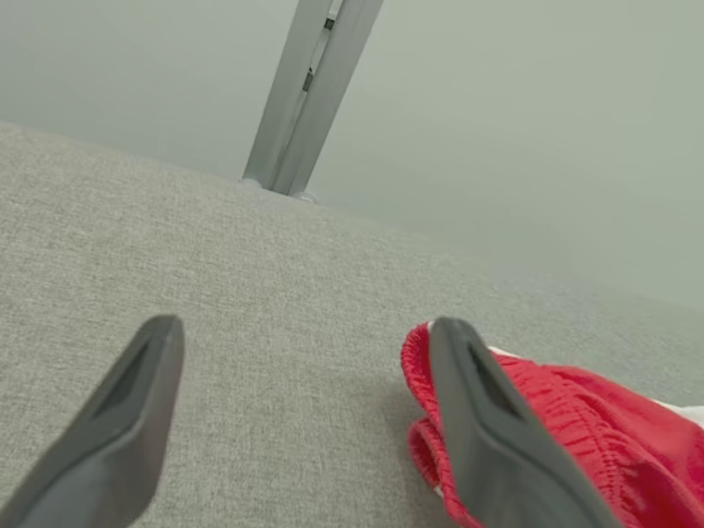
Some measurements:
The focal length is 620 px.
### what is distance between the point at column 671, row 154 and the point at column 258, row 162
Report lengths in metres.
0.520 metres.

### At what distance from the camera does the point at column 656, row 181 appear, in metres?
0.839 metres.

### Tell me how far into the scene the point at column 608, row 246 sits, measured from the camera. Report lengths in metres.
0.885 metres.

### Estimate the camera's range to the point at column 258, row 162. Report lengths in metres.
0.706 metres.

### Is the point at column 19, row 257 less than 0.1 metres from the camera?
No.

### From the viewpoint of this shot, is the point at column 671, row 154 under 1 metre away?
Yes.

